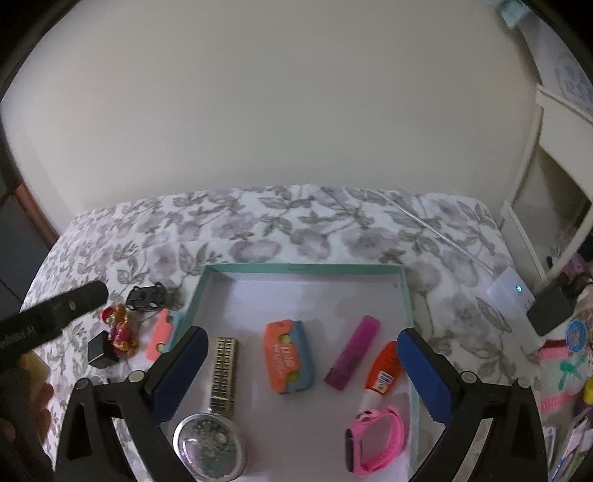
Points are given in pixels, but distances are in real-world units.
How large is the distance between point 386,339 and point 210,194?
1.296 feet

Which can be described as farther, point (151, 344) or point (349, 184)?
point (349, 184)

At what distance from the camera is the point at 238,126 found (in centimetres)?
33.8

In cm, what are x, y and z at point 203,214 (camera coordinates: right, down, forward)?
(-17.3, -8.3, 37.6)

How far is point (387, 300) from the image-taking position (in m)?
0.237

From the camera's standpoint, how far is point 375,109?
0.282 metres

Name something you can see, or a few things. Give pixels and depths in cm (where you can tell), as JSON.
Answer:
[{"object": "orange glue bottle", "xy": [384, 371], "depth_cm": 17.3}, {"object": "round glass-lidded tin", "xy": [209, 449]}, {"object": "orange-blue block", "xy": [288, 357], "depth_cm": 19.1}, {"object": "teal-rimmed tray", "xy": [407, 297], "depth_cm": 21.0}, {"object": "purple stick", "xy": [353, 351], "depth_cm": 19.9}, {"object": "pink watch", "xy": [374, 438], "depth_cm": 15.1}]

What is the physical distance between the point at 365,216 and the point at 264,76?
27.8 centimetres

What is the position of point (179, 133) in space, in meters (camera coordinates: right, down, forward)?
(-0.241, -0.254, 0.354)

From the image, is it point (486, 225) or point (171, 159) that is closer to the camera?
point (486, 225)

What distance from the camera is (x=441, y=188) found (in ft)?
1.129

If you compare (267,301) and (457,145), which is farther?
(457,145)

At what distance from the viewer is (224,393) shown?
0.178m

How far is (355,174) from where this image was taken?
36.6 centimetres

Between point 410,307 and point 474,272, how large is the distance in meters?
0.139

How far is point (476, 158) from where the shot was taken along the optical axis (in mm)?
288

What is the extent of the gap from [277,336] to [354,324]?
3.13 inches

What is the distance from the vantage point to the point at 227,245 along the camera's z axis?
0.313m
